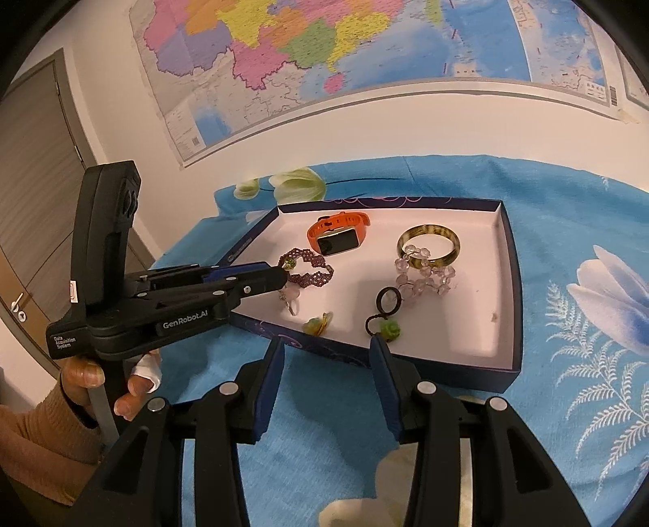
Input: What distance separates the point at <458, 413> from the camera (millimeters)? Reply in plain English.
Output: The estimated depth of the point at <458, 413> from the camera is 66 mm.
Input: The point at <150, 321> closer than the point at <139, 240>?
Output: yes
Input: Ranking the point at <143, 279> and the point at <329, 208> by distance from the camera, which comes out farther? Reply in plain English.
Output: For the point at <143, 279> versus the point at <329, 208>, the deeper object is the point at <329, 208>.
